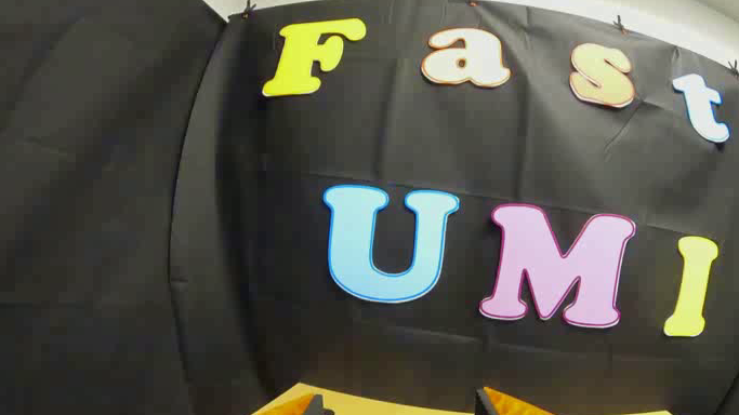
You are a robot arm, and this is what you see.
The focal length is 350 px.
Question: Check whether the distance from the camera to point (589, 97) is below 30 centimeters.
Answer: No.

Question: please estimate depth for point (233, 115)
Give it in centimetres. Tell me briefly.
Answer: Roughly 100.4 centimeters from the viewpoint.

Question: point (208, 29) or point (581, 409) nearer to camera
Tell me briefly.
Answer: Looks like point (581, 409).

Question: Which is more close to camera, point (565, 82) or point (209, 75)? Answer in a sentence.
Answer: That would be point (565, 82).

